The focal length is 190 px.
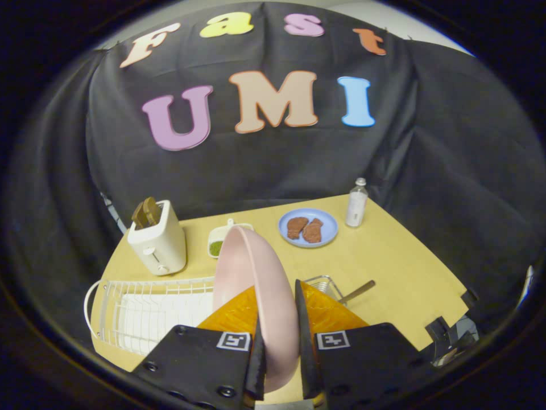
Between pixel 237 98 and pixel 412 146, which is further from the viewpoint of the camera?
pixel 412 146

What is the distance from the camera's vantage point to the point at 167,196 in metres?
0.799

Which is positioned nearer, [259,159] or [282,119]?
[282,119]

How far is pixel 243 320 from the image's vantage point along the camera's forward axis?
0.259ft

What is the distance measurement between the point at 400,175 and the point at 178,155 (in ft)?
4.027

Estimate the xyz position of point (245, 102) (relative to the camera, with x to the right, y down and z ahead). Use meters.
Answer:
(-0.118, -0.487, 0.654)

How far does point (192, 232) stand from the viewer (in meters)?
0.671

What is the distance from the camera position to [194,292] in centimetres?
41.3

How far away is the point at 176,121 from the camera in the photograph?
615 mm

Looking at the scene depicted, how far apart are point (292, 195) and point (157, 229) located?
693 mm

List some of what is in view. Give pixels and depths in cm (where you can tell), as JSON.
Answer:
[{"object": "basket", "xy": [325, 283], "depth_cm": 35.8}, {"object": "desk", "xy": [398, 267], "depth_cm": 44.9}, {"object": "spoon", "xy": [356, 292], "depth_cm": 26.2}, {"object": "white rack", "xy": [143, 311]}, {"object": "pink plate", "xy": [252, 274]}]

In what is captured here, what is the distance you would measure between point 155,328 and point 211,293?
0.208 meters

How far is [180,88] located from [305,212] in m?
0.793

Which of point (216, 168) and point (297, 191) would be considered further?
point (297, 191)

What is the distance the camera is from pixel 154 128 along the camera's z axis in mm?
594

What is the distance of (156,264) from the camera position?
0.420m

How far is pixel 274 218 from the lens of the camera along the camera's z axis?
2.397 ft

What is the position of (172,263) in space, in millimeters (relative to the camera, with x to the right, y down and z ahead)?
(-289, 187, 450)
